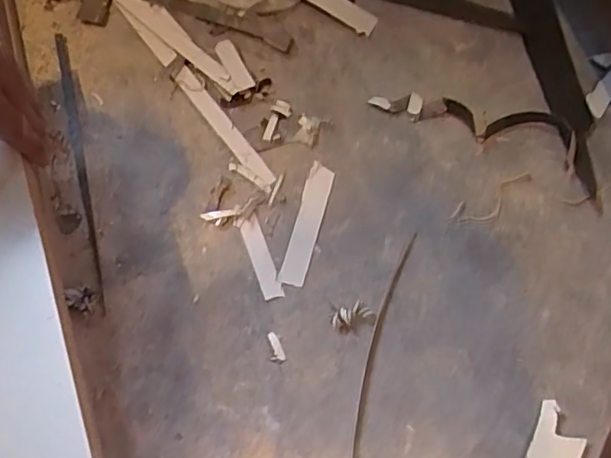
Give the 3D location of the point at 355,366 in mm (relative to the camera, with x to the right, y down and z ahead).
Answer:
(46, 125, 525)

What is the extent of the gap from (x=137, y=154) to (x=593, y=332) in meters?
0.47

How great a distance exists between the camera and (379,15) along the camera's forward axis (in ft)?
2.09

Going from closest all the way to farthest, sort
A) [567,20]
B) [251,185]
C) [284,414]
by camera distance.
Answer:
[284,414]
[251,185]
[567,20]

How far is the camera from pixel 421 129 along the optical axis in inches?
23.27

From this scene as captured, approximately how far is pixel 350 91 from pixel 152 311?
0.30 metres

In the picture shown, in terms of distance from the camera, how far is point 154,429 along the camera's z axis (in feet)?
1.67

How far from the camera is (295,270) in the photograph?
54.4 centimetres

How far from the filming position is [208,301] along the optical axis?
545 mm

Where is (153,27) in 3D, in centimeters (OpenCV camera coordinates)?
(-16.4, -21.6, 62.0)

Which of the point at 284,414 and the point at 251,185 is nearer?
the point at 284,414

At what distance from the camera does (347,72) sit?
0.62m

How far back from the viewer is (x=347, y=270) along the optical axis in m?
0.55

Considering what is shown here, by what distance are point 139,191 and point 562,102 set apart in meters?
0.47

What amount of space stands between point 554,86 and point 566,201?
15.4 centimetres

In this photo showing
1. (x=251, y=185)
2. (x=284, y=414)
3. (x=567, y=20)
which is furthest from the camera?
(x=567, y=20)

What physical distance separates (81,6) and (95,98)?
10.4cm

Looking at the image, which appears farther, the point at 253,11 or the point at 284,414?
the point at 253,11

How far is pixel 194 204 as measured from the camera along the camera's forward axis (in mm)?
567

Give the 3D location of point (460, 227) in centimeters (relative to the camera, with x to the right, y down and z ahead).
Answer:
(15.1, -0.2, 55.9)

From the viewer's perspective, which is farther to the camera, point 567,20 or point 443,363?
point 567,20

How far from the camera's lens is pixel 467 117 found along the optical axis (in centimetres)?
58.3

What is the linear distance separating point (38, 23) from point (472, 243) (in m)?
0.52
